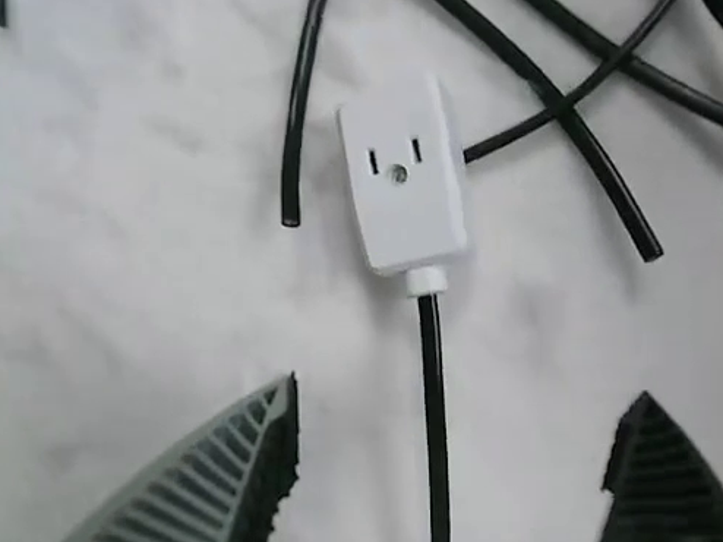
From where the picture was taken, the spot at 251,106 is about 20.4 cm away.
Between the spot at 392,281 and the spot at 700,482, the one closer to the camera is the spot at 700,482.
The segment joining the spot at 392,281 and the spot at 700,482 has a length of 11.5 cm.
